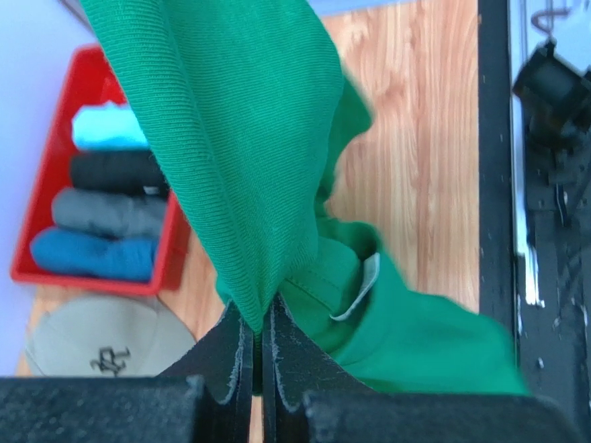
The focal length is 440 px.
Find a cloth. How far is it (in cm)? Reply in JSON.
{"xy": [111, 215], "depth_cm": 67.2}
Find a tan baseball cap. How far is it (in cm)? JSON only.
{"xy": [111, 336], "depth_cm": 59.3}
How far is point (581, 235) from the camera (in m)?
0.472
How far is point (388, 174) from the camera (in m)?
0.582
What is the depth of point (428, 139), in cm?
57.4
